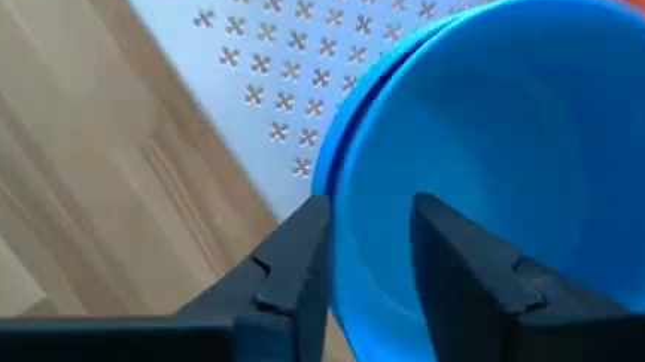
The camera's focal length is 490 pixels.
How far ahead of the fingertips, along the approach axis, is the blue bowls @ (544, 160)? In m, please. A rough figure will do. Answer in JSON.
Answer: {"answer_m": 0.07}
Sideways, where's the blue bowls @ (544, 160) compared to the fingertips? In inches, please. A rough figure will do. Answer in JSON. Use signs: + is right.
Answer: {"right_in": 3}
